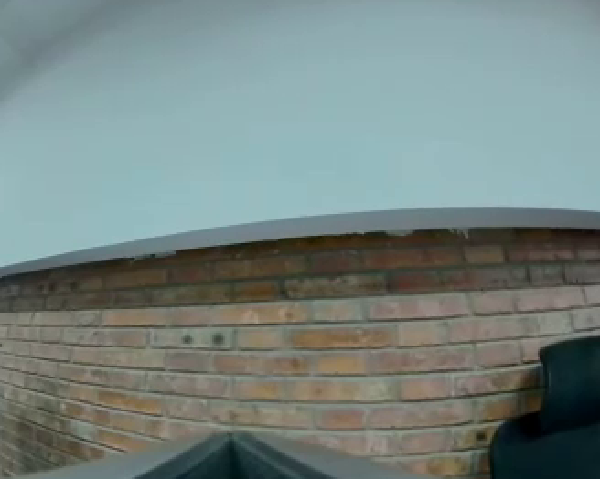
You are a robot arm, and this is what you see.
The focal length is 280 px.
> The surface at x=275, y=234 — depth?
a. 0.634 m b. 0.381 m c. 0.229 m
a
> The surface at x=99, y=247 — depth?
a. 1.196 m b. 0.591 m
b
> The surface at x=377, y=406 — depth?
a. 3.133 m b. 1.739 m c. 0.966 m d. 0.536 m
d
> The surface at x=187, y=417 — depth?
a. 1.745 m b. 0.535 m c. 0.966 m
b
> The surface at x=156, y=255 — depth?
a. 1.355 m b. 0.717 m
b
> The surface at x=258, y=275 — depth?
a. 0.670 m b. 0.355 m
a
